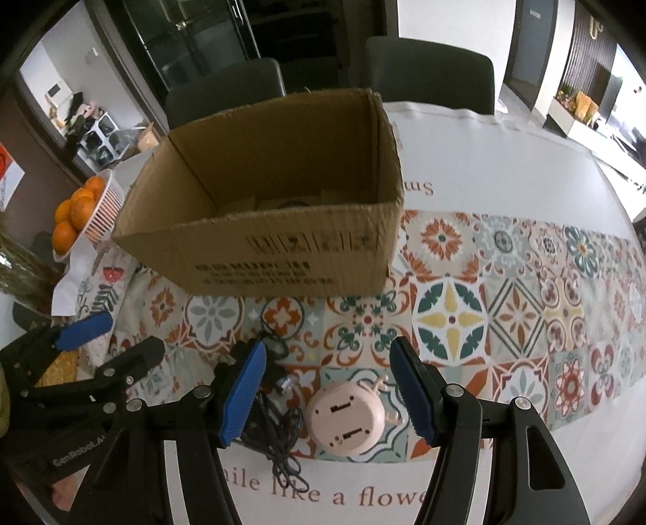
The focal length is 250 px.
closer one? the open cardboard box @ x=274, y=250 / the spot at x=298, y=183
The open cardboard box @ x=274, y=250.
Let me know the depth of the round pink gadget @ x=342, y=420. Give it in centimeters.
18.5 cm.
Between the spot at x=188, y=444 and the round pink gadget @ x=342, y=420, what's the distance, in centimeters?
16.1 cm.
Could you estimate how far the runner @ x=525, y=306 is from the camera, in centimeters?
22.6 cm.
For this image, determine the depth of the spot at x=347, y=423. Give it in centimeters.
18.3 cm.
